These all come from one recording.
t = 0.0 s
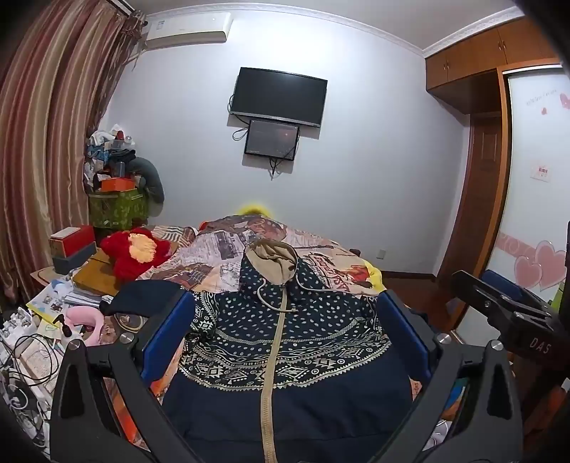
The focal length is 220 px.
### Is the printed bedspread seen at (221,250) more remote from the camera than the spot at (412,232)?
No.

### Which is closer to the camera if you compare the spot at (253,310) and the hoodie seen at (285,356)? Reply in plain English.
The hoodie seen at (285,356), it seems.

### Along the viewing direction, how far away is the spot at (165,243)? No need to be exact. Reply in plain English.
The depth is 804 mm.

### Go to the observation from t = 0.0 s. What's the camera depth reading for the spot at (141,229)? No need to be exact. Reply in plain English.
Estimated at 751 mm.

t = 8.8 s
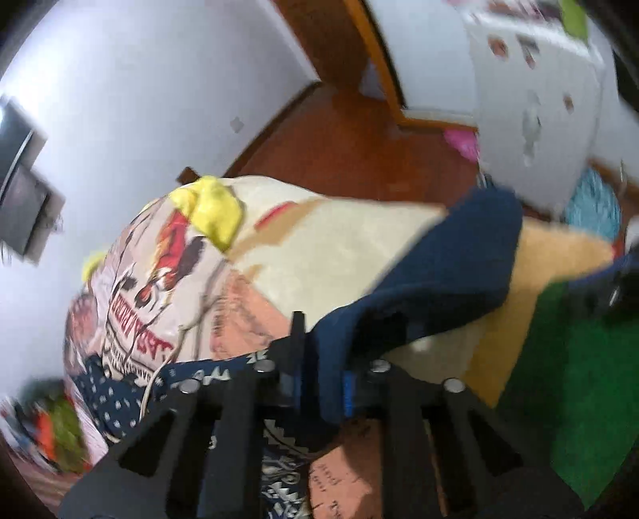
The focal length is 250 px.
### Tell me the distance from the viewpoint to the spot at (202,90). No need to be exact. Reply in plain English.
1150 mm, roughly.

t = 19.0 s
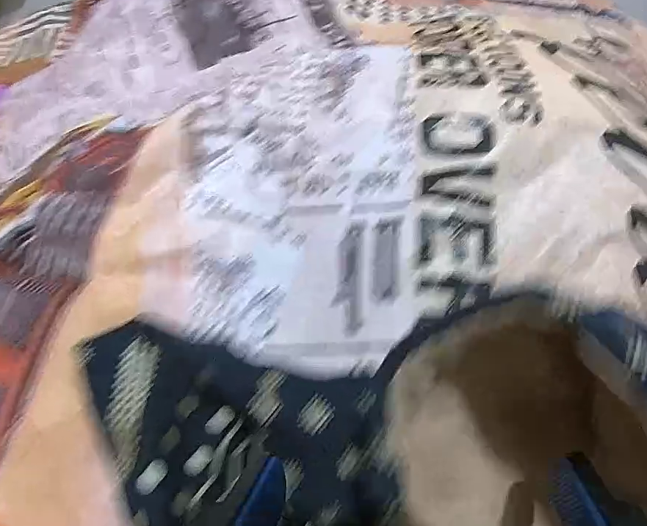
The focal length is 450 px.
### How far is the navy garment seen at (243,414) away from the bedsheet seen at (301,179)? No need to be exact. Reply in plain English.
That's roughly 133 mm.

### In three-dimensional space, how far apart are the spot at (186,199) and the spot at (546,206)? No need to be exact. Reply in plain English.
They're about 200 mm apart.

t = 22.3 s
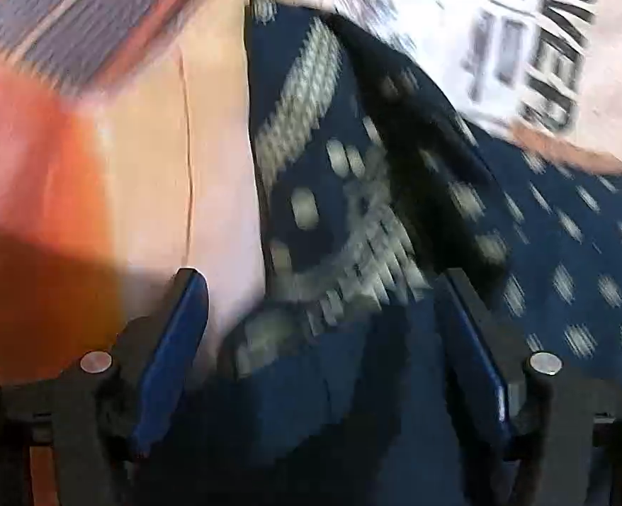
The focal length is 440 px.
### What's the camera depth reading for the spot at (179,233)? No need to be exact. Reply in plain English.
I'd estimate 134 mm.

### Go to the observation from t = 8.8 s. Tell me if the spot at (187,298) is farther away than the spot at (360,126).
No.

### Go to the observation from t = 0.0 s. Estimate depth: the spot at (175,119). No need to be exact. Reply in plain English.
The spot at (175,119) sits about 1576 mm away.

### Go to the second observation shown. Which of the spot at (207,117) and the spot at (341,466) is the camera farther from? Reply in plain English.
The spot at (207,117) is the farther one.

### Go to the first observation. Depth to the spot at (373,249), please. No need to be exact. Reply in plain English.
Estimated at 2056 mm.

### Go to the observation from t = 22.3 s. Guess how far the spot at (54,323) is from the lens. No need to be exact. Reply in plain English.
Roughly 102 mm.

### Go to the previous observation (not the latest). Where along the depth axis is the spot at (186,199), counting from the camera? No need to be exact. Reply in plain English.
250 mm from the camera.

